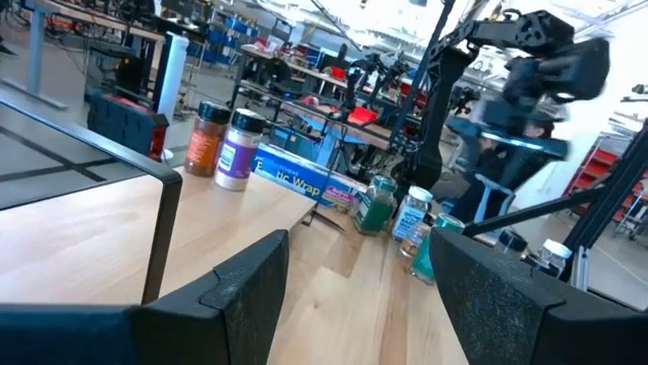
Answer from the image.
Give me the range from the camera to the spot at column 367, row 131. (Unit: metres) Digits only.
2.15

Need to know the nearer one: the spot at column 88, row 57 or the purple label located at column 236, row 150.
purple label located at column 236, row 150

Of the spot at column 56, row 35 and the spot at column 387, row 299, which lies nearer to the camera?
spot at column 387, row 299

